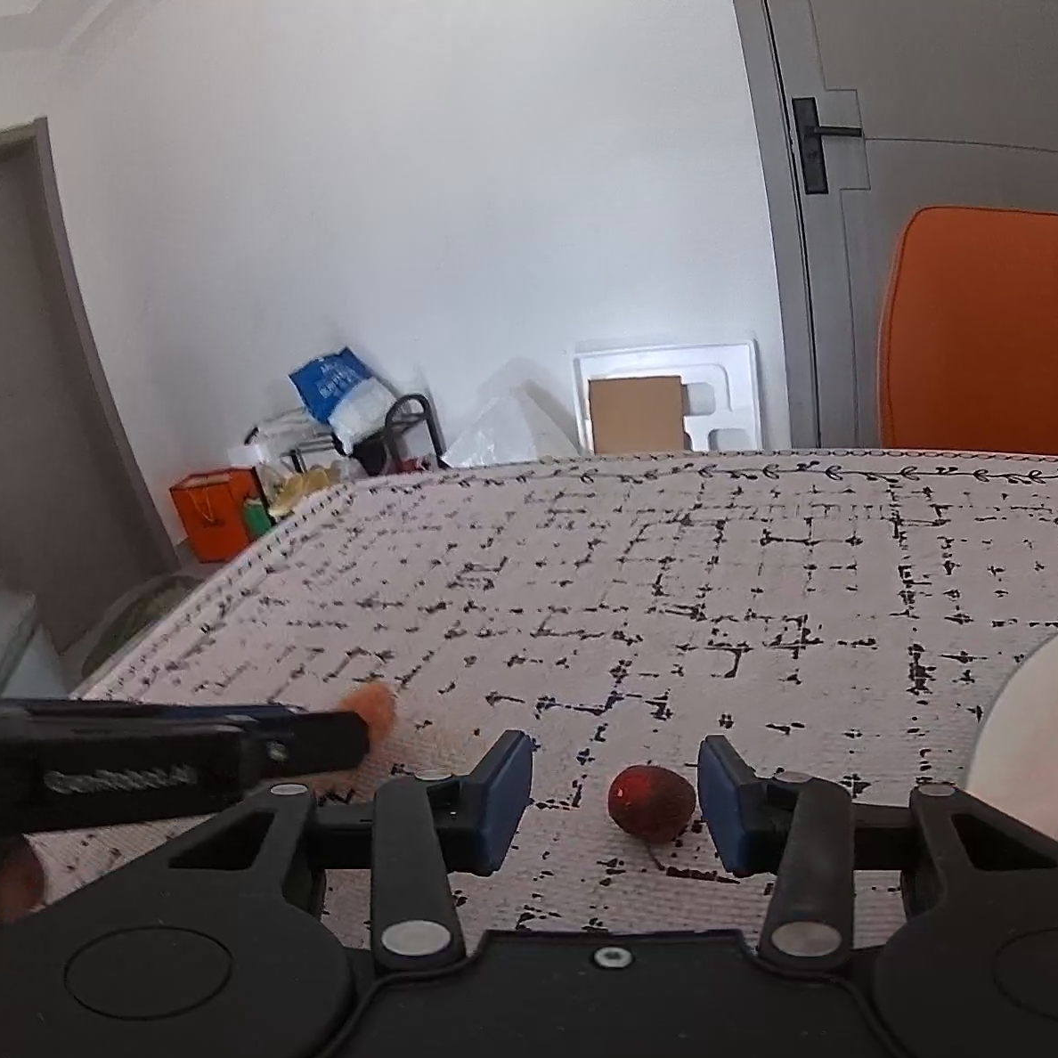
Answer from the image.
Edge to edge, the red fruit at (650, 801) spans 24 millimeters.
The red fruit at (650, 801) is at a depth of 177 millimeters.
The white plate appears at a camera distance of 155 millimeters.
